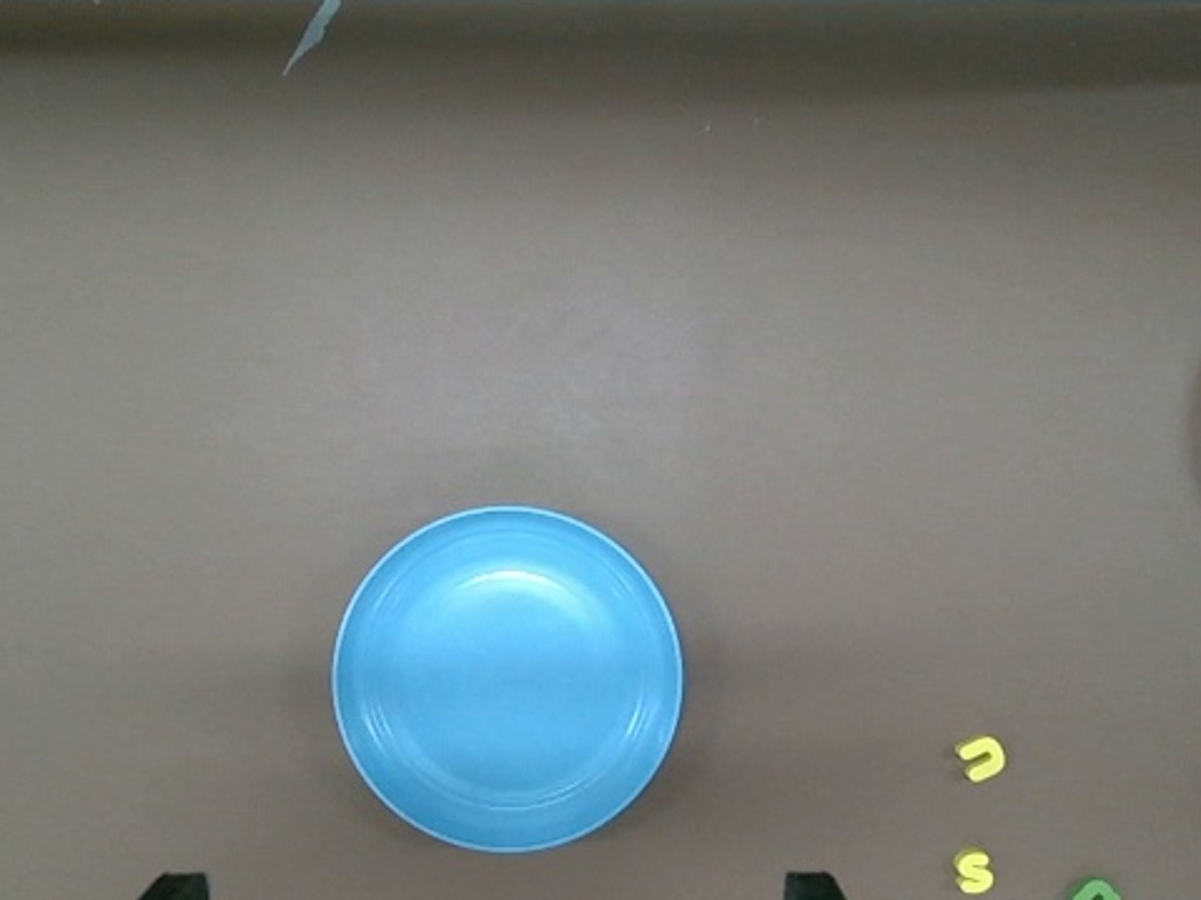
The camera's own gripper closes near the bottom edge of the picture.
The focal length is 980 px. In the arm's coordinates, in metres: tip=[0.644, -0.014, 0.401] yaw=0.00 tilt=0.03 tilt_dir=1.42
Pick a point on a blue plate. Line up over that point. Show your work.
Blue plate: at (507, 668)
Where the gripper would land: (542, 593)
Error right in the picture: about -0.021 m
Error up in the picture: about -0.044 m
Picture right, in the arm's axes = (cos(yaw), sin(yaw)) = (cos(0.00), sin(0.00)) = (1.000, 0.000)
Picture up, in the arm's axes = (-sin(yaw), cos(yaw)) = (0.000, 1.000)
Move = error right * picture right + error up * picture up = -0.021 * (1.000, 0.000) + (-0.044) * (0.000, 1.000) = (-0.021, -0.044) m
New position = tip + move = (0.644, -0.014) + (-0.021, -0.044) = (0.623, -0.058) m
Length of the move = sqrt((-0.021)^2 + (-0.044)^2) = 0.049 m
Already lined up (within 0.02 m)? 0.049 >= 0.02, so no
